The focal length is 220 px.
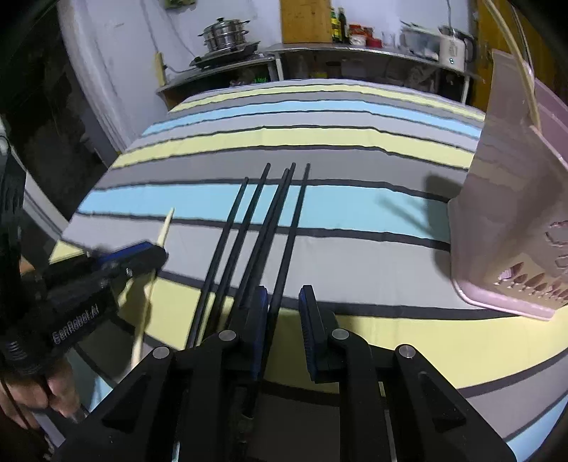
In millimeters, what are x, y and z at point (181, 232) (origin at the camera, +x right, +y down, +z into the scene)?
(-86, -5, 173)

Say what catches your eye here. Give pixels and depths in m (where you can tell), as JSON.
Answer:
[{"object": "pale chopstick", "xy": [165, 227], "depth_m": 0.180}, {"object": "pink utensil holder", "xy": [515, 213]}]

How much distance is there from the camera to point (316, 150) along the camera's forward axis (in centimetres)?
20.7

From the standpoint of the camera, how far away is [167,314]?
132 millimetres

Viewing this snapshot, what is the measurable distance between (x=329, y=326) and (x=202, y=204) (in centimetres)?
15.5

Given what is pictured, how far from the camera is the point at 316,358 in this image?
0.070m

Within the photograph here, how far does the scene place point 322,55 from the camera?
96.1 cm

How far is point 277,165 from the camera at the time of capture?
20.2cm

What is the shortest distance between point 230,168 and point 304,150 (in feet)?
0.256

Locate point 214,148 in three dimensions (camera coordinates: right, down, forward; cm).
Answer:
(-8.3, -11.0, 24.5)

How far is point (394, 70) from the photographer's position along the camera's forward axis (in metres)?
0.943

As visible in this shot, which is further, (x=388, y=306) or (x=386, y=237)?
(x=386, y=237)

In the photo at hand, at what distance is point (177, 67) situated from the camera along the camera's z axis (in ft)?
3.300

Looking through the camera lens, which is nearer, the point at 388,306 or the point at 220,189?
the point at 388,306

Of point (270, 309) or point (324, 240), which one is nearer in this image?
point (270, 309)

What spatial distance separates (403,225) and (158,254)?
186mm

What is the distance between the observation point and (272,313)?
12.3cm

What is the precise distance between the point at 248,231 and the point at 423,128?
0.263 meters
